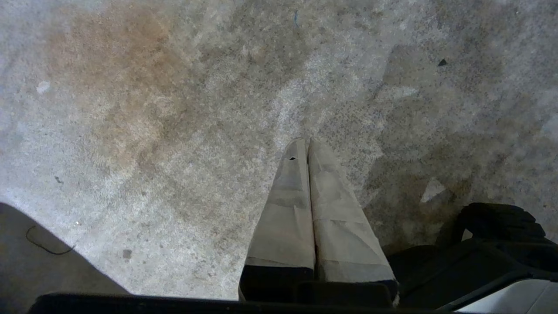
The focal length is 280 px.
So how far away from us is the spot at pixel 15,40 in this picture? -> 48.1 centimeters
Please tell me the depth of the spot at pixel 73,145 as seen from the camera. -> 51.7 centimeters
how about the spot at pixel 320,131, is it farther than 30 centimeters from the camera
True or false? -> True
